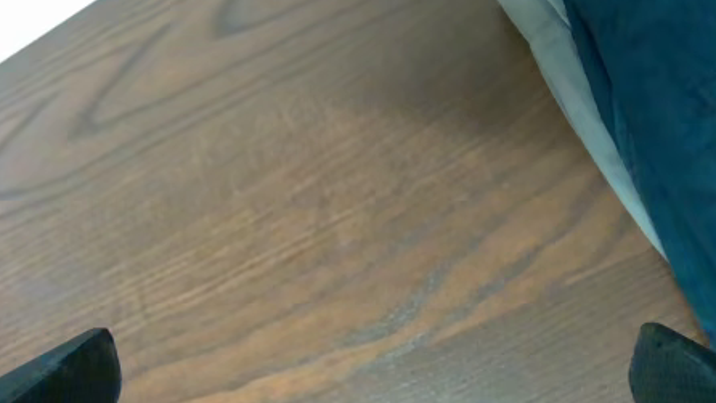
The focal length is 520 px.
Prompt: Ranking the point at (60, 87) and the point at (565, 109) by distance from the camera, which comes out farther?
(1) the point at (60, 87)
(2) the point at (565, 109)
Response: (1) the point at (60, 87)

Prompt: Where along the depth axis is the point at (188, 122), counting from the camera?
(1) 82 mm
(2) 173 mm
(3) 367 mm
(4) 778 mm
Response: (3) 367 mm

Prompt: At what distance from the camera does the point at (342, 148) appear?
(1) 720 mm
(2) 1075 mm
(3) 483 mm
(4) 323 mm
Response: (4) 323 mm

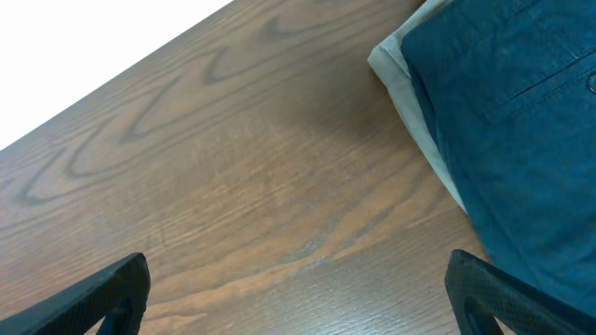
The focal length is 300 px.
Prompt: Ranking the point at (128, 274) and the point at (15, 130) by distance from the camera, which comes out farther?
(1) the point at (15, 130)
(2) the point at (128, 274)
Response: (1) the point at (15, 130)

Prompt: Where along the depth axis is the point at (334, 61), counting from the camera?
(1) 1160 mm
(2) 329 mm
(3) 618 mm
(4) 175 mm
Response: (2) 329 mm

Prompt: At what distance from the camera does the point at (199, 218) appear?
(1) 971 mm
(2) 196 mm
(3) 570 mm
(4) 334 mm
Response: (4) 334 mm

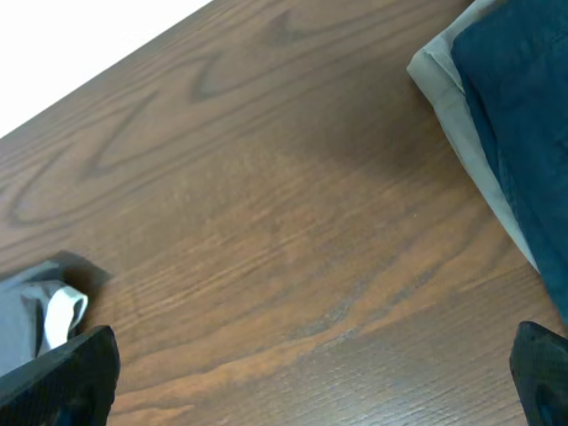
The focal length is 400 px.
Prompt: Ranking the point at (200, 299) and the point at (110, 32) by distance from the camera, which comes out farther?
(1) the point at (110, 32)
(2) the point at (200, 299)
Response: (1) the point at (110, 32)

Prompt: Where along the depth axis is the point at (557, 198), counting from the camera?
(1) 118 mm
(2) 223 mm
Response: (2) 223 mm

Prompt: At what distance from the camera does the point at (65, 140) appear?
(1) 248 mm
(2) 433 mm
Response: (2) 433 mm

